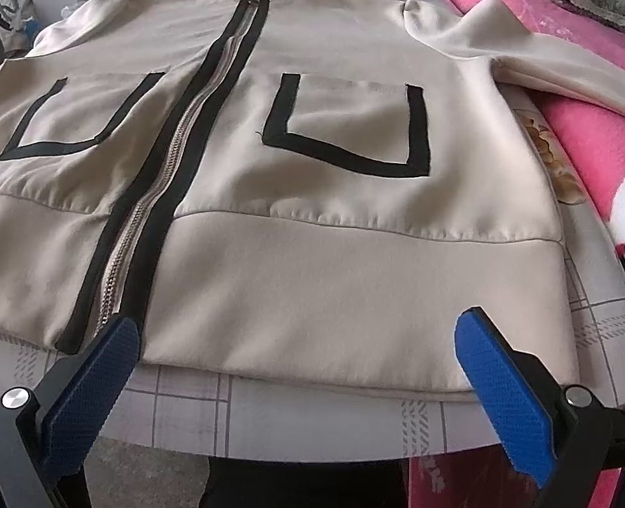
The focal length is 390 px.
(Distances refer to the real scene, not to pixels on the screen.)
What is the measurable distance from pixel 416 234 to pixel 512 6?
0.492m

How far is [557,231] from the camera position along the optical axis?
199 millimetres

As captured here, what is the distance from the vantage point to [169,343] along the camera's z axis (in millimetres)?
168

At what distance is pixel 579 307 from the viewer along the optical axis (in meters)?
0.189

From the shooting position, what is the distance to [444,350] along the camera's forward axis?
0.180 metres

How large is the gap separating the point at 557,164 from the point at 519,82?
0.304 ft

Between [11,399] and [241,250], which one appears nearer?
[11,399]

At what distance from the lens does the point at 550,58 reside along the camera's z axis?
32.4cm

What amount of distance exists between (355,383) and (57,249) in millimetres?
170

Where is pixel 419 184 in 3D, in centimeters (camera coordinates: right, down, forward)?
(6.7, -4.2, 23.5)

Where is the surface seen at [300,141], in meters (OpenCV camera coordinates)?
(-0.007, -0.070, 0.238)

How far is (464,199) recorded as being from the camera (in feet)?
0.763

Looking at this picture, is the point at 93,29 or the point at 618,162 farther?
the point at 93,29

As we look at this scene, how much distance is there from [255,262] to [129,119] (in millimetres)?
148

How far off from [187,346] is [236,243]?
0.196 feet

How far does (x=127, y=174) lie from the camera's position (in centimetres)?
22.4

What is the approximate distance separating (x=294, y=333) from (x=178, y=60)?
0.277 m

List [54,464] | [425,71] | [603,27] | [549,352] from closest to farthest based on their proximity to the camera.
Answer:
[54,464] < [549,352] < [425,71] < [603,27]

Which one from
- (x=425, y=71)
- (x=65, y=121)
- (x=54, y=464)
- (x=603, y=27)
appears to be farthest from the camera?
(x=603, y=27)

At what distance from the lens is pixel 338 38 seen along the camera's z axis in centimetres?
34.7

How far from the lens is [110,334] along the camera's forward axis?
9.4cm

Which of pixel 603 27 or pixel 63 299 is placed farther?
pixel 603 27

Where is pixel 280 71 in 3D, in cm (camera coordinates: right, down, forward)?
(-2.7, -15.5, 30.8)
